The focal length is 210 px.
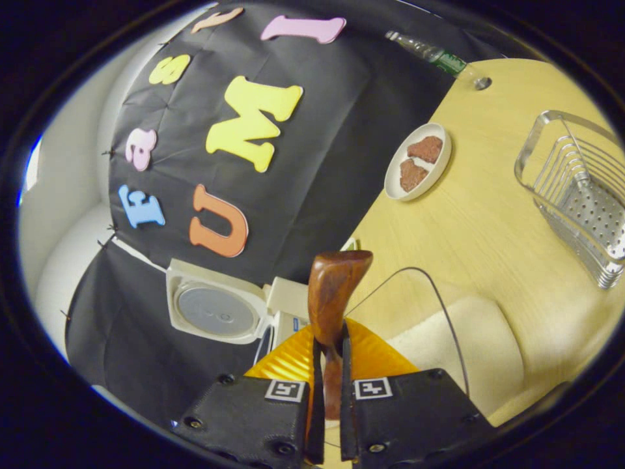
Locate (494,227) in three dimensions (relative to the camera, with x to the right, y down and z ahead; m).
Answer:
(0.227, -0.013, 0.186)

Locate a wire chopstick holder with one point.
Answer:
(587, 196)

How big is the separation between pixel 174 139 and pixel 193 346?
1.172 metres

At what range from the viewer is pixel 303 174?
66.2 cm

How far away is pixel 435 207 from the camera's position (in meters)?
0.325

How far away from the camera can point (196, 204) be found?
747 mm

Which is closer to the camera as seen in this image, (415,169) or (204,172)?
(415,169)

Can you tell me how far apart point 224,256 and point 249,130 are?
1.844 feet

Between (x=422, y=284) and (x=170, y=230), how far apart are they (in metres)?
0.961

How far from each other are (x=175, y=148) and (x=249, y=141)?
0.362m

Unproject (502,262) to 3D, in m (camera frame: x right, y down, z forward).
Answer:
(0.211, 0.034, 0.157)

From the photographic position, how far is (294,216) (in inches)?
29.10

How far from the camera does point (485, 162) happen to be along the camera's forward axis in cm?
22.4

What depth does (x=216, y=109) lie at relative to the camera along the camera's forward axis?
22.05 inches

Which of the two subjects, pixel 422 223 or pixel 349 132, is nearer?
pixel 422 223

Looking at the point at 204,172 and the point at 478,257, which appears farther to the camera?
the point at 204,172

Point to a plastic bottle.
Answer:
[437, 58]

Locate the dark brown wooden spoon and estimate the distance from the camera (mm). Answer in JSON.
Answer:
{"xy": [331, 306], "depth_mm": 101}

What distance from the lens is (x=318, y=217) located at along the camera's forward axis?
72.9 centimetres

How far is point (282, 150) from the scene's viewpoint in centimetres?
63.0
